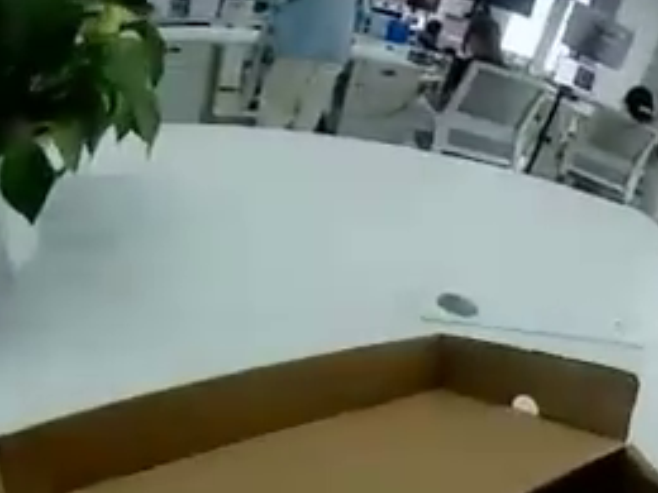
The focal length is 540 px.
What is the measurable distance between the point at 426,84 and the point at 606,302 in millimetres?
2488

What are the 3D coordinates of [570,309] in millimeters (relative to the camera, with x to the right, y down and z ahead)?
(266, 61, 549)

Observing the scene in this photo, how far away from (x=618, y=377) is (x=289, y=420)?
0.190 metres

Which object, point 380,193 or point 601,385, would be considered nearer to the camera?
point 601,385

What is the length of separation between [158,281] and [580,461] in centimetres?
37.4

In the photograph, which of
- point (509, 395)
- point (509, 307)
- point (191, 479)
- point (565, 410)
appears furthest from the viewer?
point (509, 307)

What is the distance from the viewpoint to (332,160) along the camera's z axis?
33.35 inches

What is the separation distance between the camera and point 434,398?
1.091 ft

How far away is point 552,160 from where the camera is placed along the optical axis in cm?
309.6

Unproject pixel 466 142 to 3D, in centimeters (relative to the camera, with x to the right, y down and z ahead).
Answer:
(63.2, -52.9, 251.9)

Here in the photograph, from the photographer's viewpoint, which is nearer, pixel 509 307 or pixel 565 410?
pixel 565 410

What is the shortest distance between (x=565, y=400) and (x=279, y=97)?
103.31 inches

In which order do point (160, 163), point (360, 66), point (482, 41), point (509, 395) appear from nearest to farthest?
point (509, 395) < point (160, 163) < point (482, 41) < point (360, 66)

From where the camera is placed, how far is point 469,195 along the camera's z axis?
0.824 metres

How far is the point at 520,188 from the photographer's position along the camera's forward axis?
945mm

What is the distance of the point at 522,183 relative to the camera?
3.224ft

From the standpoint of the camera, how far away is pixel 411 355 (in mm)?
346

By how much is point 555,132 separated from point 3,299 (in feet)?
10.840

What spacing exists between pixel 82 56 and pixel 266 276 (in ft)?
0.876

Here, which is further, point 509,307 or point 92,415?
point 509,307

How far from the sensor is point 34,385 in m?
0.327

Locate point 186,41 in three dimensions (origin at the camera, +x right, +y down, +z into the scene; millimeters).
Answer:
(-808, -1187, 2754)

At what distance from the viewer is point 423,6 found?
17.931 ft
